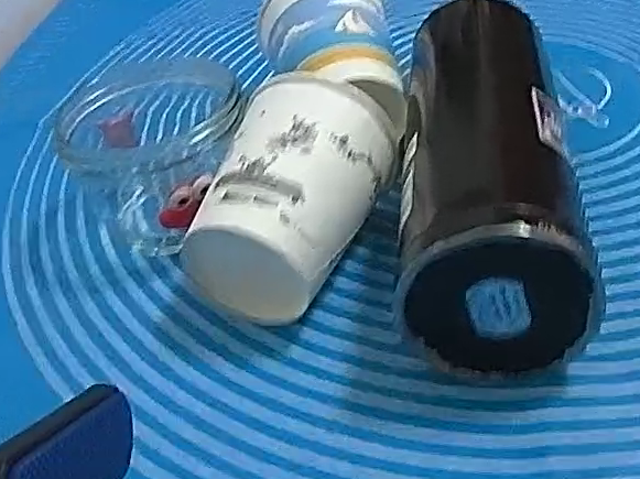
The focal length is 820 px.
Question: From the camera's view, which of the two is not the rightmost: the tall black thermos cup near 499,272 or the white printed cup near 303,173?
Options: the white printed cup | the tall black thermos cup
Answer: the white printed cup

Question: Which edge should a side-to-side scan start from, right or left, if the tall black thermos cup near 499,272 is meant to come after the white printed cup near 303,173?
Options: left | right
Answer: left

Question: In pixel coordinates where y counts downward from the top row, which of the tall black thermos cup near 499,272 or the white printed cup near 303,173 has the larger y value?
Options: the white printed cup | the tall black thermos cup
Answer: the tall black thermos cup

